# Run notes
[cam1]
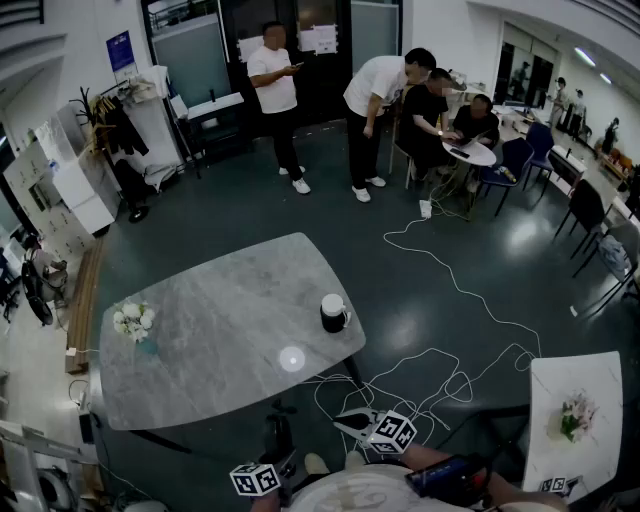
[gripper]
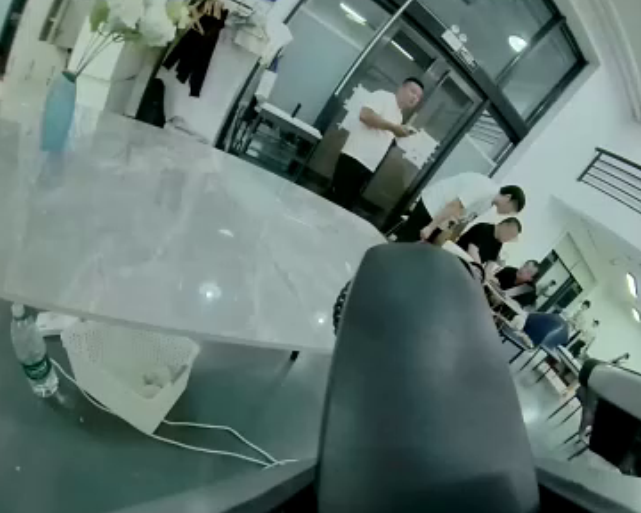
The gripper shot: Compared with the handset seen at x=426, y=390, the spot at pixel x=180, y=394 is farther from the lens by 0.83 m.
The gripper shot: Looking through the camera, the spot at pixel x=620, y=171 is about 2.59 m away.
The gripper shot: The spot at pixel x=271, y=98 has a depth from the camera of 3.07 m.
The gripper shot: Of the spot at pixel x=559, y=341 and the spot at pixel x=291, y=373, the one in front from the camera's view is the spot at pixel x=291, y=373.
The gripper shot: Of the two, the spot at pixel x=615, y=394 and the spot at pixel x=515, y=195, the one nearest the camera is the spot at pixel x=615, y=394.
